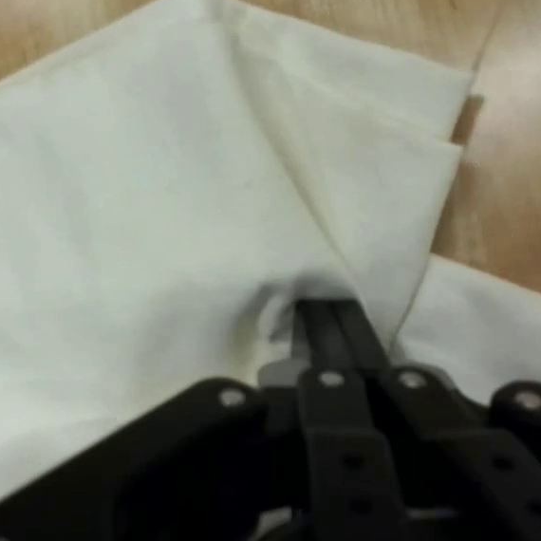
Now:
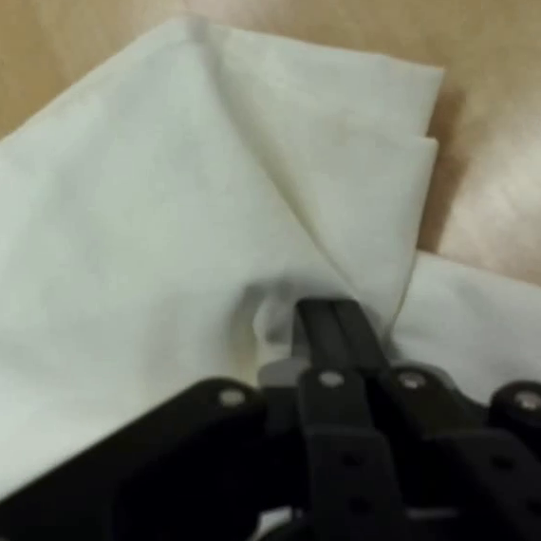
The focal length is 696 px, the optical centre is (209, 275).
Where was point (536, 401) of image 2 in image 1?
on the gripper
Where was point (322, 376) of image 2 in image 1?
on the gripper
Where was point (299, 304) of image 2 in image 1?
moved
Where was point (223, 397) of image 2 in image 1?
on the gripper
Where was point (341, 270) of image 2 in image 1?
moved
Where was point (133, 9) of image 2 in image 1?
out of view
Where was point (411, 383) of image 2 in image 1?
on the gripper
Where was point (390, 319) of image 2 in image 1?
moved
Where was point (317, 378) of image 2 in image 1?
on the gripper
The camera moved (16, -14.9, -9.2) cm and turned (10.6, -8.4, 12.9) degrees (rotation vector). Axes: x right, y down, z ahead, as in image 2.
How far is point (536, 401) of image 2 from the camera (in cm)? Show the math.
Same point in image 1: it moves with the camera, so can't triangulate
Depth ≈ 11.8 cm
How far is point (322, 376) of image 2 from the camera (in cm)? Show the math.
Same point in image 1: it moves with the camera, so can't triangulate
Depth ≈ 12.7 cm
